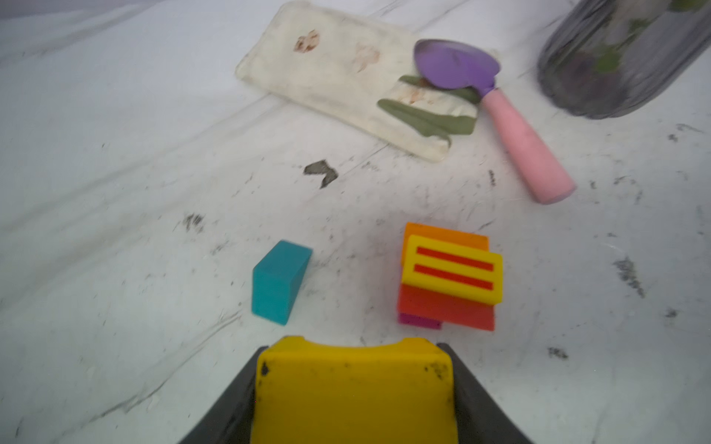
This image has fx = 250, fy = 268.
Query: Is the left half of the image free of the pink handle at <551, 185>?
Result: yes
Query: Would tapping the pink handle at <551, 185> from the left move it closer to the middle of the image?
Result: no
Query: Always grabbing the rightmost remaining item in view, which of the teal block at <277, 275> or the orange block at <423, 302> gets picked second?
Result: the teal block
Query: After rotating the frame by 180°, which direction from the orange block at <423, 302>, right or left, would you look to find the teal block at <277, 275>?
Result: right
